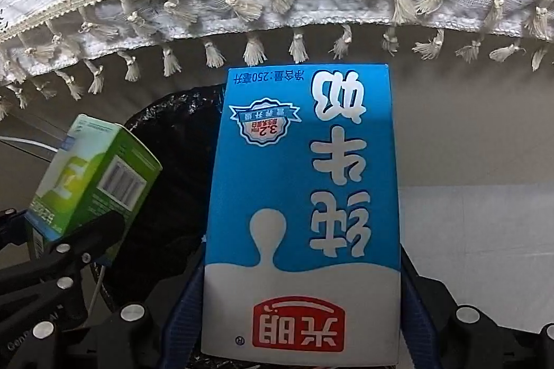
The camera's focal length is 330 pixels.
Q1. To shove the green box at (94, 178) toward the middle of the image, which side of it do you press on, left or right?
A1. left

Q2. If this image were split down the middle into two tiles, which tile would hold the green box at (94, 178), right or left?
A2. left

